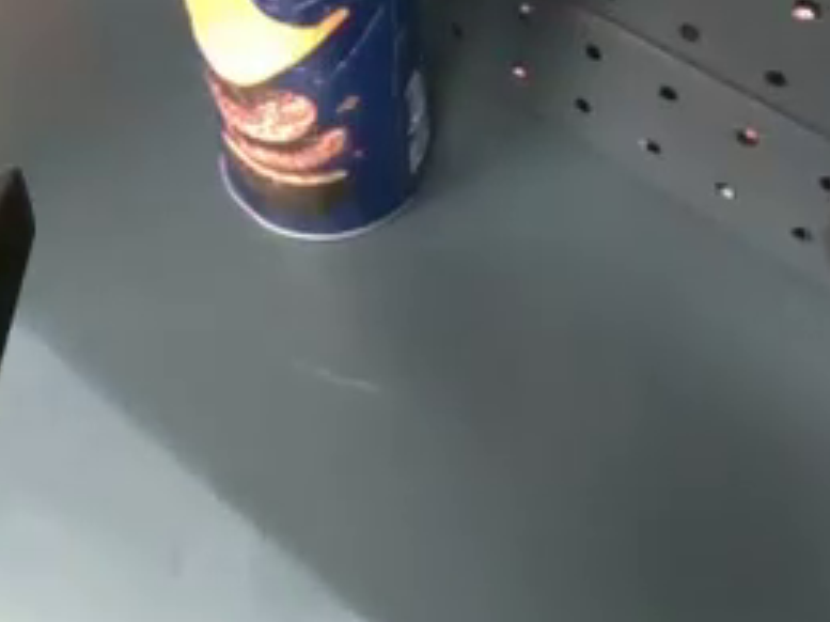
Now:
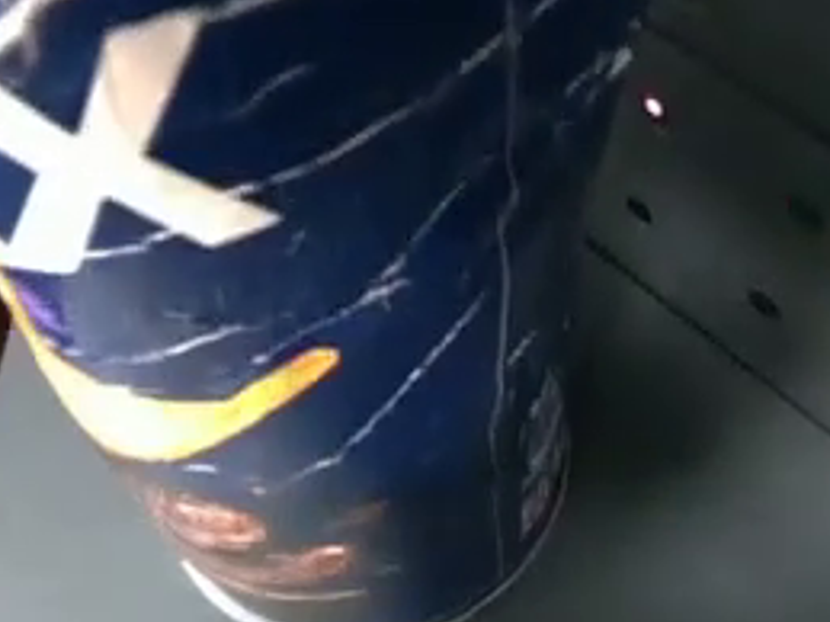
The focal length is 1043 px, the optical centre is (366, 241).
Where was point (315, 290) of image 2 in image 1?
out of view
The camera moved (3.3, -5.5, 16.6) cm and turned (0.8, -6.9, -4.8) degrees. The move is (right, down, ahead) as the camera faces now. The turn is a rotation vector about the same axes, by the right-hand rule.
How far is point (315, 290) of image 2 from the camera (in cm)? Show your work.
Same point in image 1: out of view, so can't triangulate
Depth ≈ 7.0 cm
